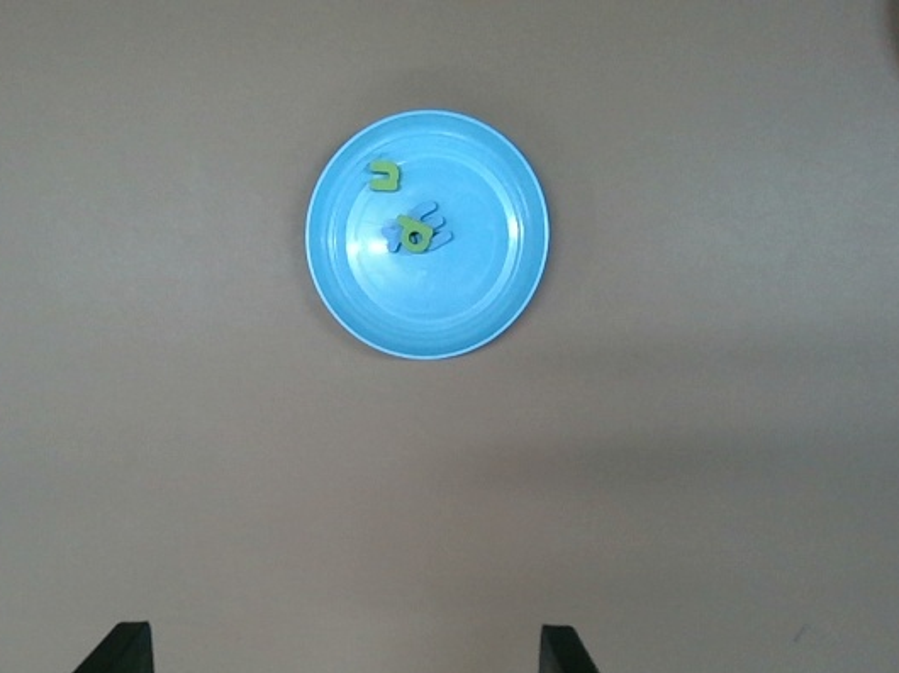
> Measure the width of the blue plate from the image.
7.8 in
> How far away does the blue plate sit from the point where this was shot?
21.6 in
